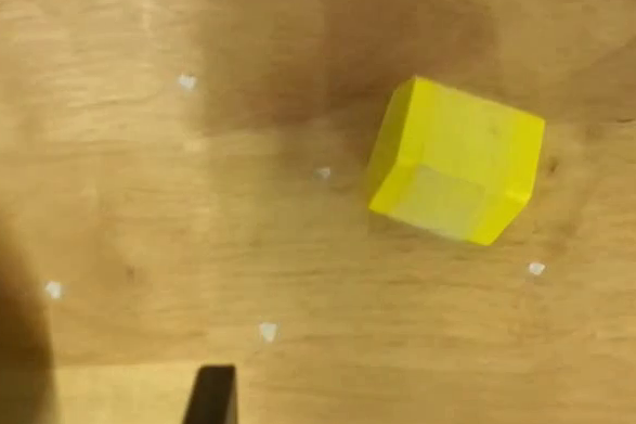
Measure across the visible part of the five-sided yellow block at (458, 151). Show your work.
Actual size ≈ 4.1 cm
Opposite edges: (432, 232), (477, 97)
Size in the image = sqrt((477 - 432)^2 + (232 - 97)^2) = 142 px
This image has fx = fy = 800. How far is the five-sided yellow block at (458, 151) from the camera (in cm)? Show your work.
Depth = focal length * actual size / size in the image = 800 * 4.1 / 142 = 23.1 cm
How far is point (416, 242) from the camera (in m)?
0.268
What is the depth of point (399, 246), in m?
0.268
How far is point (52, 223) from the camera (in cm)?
25.7
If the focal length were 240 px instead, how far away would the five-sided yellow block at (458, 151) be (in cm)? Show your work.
Depth = focal length * actual size / size in the image = 240 * 4.1 / 142 = 6.9 cm
